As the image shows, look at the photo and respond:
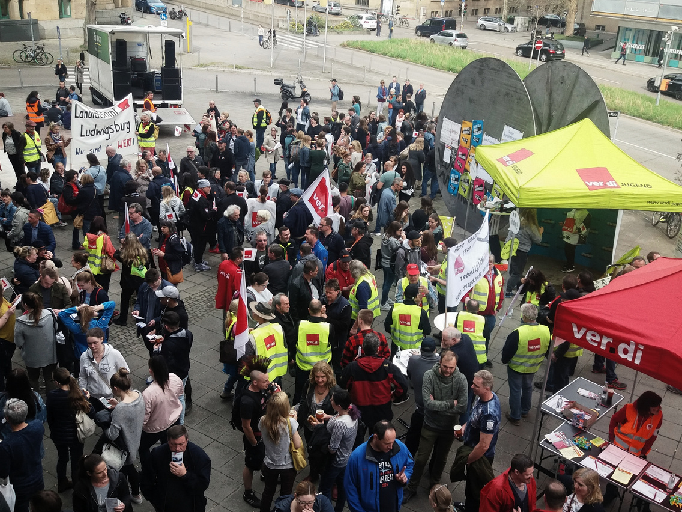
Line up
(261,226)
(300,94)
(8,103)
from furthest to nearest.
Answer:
(300,94) → (8,103) → (261,226)

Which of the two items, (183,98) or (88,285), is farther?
(183,98)

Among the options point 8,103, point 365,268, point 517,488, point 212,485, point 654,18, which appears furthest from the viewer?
point 654,18

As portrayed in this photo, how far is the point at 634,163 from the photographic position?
12.2m

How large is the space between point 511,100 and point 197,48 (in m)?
34.5

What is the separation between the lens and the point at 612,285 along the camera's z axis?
7.78m

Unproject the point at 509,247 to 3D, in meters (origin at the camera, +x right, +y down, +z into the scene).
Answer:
(3.11, -0.15, 12.59)

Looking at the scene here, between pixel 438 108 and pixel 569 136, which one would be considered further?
pixel 438 108

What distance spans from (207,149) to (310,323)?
9332 mm

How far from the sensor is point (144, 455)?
20.6ft

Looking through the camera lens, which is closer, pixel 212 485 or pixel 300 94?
pixel 212 485

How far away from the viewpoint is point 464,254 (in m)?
8.94

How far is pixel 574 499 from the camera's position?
6.06 meters

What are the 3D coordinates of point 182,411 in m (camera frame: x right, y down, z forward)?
(-1.66, 1.63, 7.20)

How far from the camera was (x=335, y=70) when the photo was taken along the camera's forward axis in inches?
1573

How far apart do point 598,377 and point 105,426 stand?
7145 mm

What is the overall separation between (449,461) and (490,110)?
366 inches

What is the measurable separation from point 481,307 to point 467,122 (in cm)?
724

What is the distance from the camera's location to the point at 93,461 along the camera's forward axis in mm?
5396

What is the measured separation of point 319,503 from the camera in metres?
5.26

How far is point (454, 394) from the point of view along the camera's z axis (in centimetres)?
706

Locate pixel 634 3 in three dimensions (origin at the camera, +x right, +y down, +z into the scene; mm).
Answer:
(21471, -18474, 49957)

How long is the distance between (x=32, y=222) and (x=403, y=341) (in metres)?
6.13
